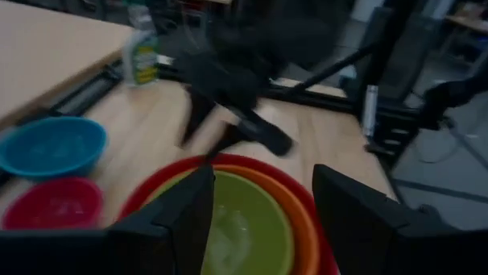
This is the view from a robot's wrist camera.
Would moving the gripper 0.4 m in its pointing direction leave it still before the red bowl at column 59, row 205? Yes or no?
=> No.
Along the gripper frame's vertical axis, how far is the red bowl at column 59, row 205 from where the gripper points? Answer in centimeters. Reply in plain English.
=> The gripper's vertical error to the red bowl at column 59, row 205, expressed in its own frame, is 18.4 cm down.
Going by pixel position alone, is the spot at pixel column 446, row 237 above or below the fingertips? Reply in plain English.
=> In the photo, the spot at pixel column 446, row 237 is below the fingertips.
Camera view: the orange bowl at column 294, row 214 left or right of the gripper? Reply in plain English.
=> Compared with the jaws, the orange bowl at column 294, row 214 is off to the right.
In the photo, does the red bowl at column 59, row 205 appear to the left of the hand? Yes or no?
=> Yes.
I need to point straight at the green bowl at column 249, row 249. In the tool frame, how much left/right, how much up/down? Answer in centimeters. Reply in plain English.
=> To center the green bowl at column 249, row 249 on the tool axis, the gripper moves 0.5 cm to the left and 21.8 cm down.
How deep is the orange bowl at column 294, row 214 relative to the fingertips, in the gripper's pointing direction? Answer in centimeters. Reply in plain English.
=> Along the gripper's pointing direction, the orange bowl at column 294, row 214 lies ahead of the fingertips by 20.1 cm.
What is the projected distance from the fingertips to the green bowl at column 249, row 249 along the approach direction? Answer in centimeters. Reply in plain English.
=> Counting only the direction the gripper points, the green bowl at column 249, row 249 is ahead of the jaw tips by 18.4 cm.
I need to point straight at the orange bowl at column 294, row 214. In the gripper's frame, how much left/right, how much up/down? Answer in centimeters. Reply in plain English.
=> The alignment correction needed for the orange bowl at column 294, row 214 in the tool frame is 5.7 cm to the right and 17.3 cm down.
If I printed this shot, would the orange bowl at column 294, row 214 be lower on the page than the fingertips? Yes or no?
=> Yes.
